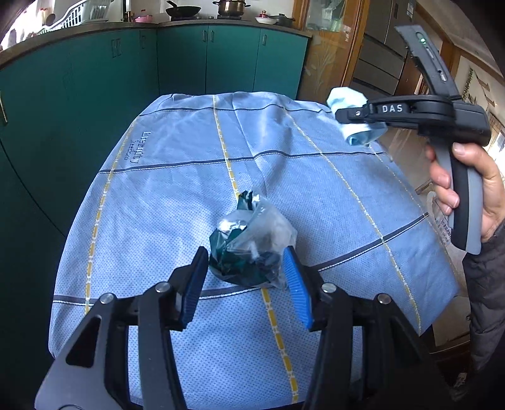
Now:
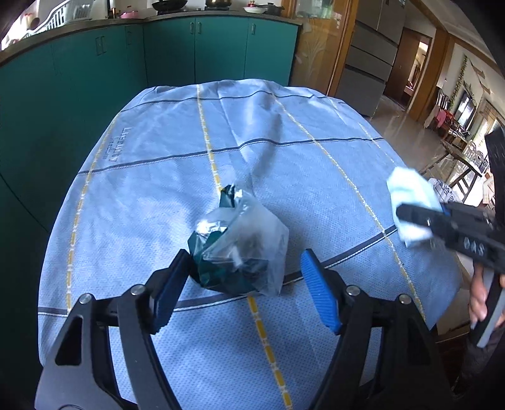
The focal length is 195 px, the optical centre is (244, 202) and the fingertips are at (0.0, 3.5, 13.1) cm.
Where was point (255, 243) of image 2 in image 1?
[270, 239]
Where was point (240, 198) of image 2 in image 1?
[257, 202]
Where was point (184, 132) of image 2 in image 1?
[202, 140]
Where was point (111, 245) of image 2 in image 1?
[134, 239]
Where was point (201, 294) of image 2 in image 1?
[220, 285]
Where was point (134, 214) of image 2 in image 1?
[157, 213]
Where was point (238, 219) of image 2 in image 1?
[256, 219]
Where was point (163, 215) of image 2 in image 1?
[185, 215]
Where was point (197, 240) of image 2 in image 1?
[219, 236]
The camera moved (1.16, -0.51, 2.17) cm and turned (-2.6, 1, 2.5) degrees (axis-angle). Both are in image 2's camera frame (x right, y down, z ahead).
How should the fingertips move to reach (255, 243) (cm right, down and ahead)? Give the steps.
Same point in image 1: (270, 239)
Lens distortion: small
Corrected for the turn = (270, 239) rotated by (2.6, -1, -2.5) degrees = (268, 229)
Parallax in y = 229 - 243 = -14 px
Pixels from centre = 229 - 202 = 27 px
Depth = (focal length × move down - pixels from centre × move ahead) / parallax = (195 × (-0.51) - 27 × 2.17) / (-14) = (-99.45 - 58.59) / (-14) = -158.04 / (-14) = 11.3 cm
Right of the camera = (x - centre x) × depth / focal length = (255 - 244) × 11.3 / 195 = 0.6 cm
Down from the camera = (y - centre y) × depth / focal length = (243 - 202) × 11.3 / 195 = 2.4 cm
Offset = (right, down, depth) - fingertips = (0.6, 2.4, 11.3) - (0.0, 3.5, 13.1) = (0.6, -1.1, -1.8) cm
If I closed now, would that point be between the fingertips? maybe
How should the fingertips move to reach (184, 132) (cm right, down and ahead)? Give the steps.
Same point in image 1: (202, 140)
Lens distortion: too large to triangulate
Depth ≈ 24.7 cm
Right of the camera ≈ -8.2 cm
Down from the camera ≈ -9.6 cm
Offset = (right, down, depth) - fingertips = (-8.2, -9.6, 24.7) - (0.0, 3.5, 13.1) = (-8.2, -13.1, 11.6) cm
If I closed now, would that point be between the fingertips? no
